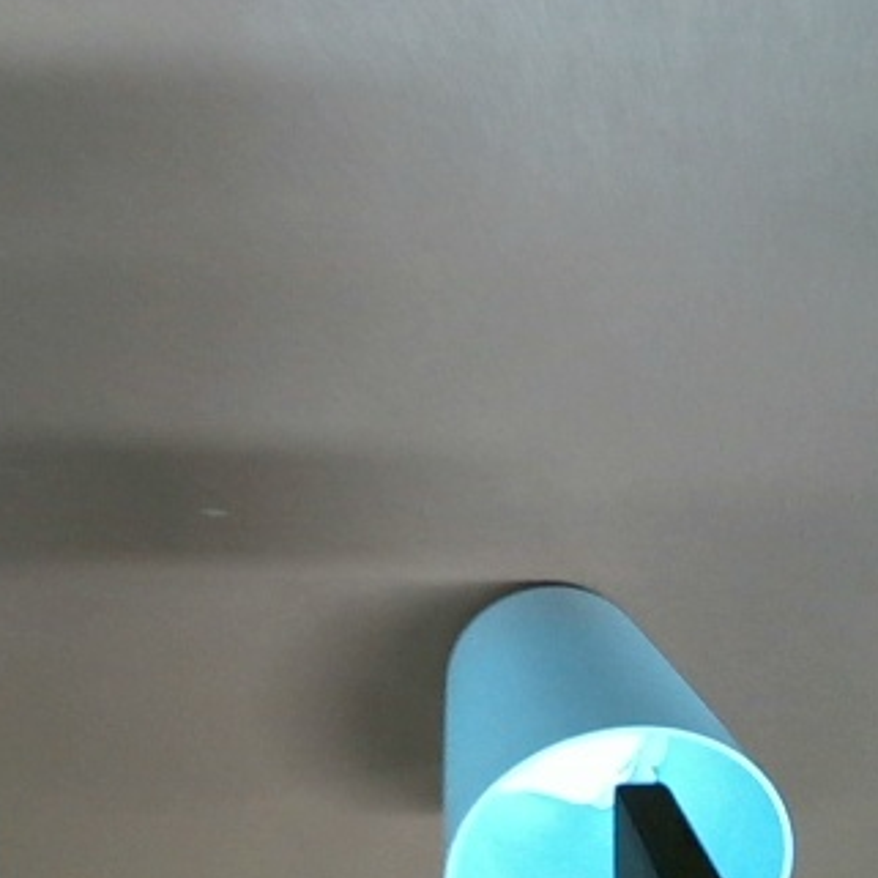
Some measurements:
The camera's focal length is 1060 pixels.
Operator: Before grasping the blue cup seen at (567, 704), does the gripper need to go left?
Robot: No.
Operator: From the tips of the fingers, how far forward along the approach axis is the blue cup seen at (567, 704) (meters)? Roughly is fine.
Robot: 0.06
